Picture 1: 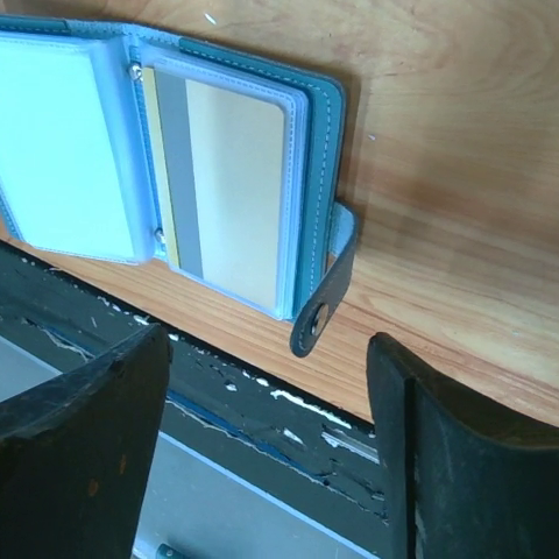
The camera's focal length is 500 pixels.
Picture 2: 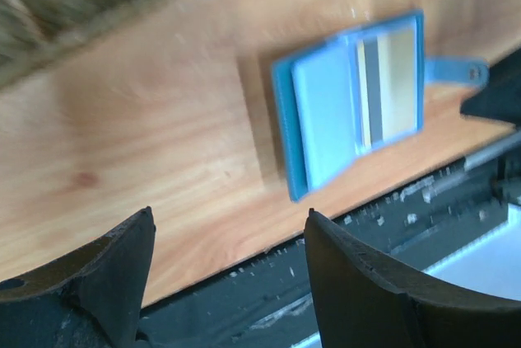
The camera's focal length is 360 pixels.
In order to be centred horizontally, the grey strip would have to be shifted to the left.
